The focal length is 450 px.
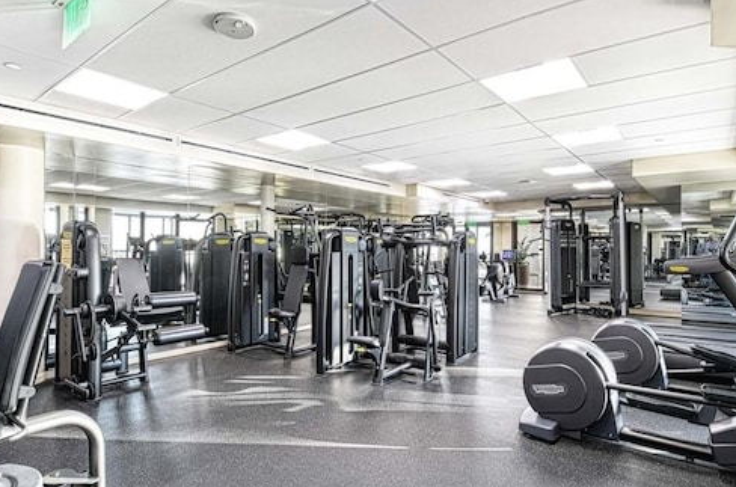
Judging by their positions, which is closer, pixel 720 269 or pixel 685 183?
pixel 720 269

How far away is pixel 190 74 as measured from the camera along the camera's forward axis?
11.9 ft

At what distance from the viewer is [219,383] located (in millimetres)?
4352

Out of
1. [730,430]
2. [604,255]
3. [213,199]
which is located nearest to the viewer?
[730,430]

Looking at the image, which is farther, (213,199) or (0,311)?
(213,199)

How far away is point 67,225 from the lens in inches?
179

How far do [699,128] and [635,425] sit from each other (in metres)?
3.72

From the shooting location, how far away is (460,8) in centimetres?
265

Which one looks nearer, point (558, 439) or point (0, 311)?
point (558, 439)

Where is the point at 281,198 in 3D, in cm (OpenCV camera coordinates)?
(-185, -95, 966)

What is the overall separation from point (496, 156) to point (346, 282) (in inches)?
127

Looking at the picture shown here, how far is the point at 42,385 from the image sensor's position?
4301mm

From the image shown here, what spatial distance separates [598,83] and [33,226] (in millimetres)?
5546

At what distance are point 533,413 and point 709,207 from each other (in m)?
6.83

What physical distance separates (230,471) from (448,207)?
9776 mm

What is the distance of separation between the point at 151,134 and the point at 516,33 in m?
4.08

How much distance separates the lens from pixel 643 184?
7.72 m

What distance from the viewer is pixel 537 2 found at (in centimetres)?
259

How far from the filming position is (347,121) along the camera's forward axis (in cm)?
498

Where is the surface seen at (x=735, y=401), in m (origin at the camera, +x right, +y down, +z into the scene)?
(1.99, 0.86, 2.43)

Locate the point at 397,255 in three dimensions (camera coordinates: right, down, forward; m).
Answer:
(0.34, 0.15, 5.29)

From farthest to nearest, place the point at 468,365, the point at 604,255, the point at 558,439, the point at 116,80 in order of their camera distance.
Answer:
the point at 604,255
the point at 468,365
the point at 116,80
the point at 558,439

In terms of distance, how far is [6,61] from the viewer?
3.32 metres
